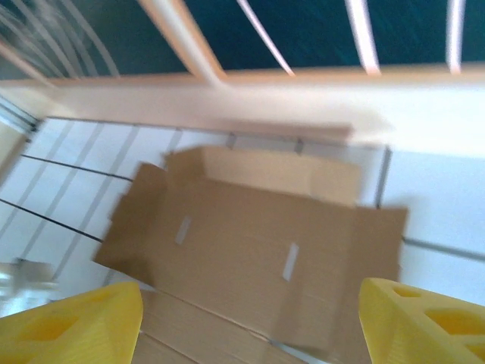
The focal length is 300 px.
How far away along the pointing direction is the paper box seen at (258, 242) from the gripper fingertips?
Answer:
203 mm
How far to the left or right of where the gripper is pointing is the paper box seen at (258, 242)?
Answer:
15 mm right
